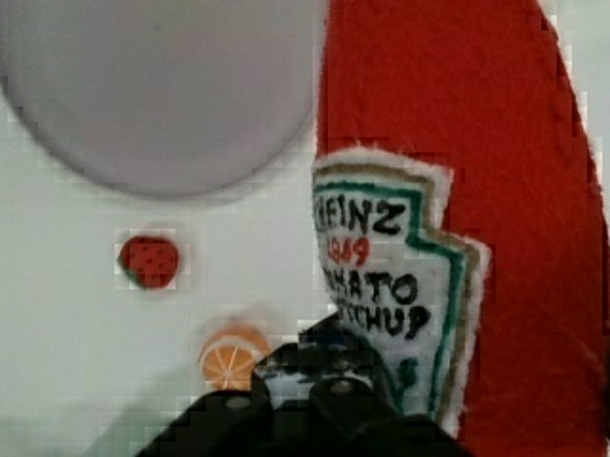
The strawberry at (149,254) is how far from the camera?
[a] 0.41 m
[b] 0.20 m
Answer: a
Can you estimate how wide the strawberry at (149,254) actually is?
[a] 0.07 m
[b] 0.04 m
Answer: b
